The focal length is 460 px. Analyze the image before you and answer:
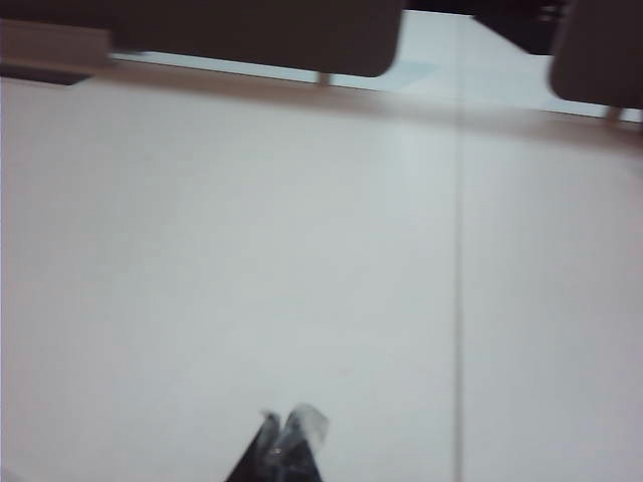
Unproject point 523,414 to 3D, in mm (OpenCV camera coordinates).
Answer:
(105, 93, 245)

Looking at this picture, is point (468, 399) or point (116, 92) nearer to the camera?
point (468, 399)

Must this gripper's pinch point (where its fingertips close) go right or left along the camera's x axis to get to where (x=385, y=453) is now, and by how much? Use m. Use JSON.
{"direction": "right", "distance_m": 0.037}

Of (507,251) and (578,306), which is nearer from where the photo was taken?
(578,306)

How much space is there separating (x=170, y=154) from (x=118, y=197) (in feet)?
0.301

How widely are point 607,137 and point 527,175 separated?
0.601 feet

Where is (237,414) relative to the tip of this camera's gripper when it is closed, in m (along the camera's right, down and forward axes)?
(-0.037, 0.052, 0.139)

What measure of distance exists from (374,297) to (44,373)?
0.198m

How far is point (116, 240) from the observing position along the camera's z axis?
0.349 metres

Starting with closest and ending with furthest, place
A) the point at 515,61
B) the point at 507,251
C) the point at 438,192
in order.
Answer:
the point at 507,251 < the point at 438,192 < the point at 515,61

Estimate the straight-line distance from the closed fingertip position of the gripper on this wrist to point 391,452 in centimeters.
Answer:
14.9

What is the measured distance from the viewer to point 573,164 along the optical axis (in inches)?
19.92

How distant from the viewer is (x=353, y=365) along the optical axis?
265 millimetres

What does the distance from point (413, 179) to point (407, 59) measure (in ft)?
1.546

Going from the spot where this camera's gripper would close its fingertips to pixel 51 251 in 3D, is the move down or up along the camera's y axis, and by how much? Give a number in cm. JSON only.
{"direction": "up", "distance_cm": 2.8}

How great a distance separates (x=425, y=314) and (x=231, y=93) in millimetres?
459

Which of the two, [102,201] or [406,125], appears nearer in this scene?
[102,201]

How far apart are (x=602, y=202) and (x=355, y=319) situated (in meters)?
0.297

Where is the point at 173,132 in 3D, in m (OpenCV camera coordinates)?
(-0.174, -0.122, 0.518)

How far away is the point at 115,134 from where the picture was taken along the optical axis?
50.5 cm

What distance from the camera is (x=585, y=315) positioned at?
310 millimetres

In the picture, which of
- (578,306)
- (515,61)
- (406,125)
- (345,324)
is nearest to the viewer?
(345,324)

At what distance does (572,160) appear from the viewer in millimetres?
513

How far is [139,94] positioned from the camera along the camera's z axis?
0.608 m

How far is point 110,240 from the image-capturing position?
1.143 ft

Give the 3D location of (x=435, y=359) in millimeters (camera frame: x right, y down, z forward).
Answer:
(64, 71, 271)

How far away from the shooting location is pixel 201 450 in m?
0.218
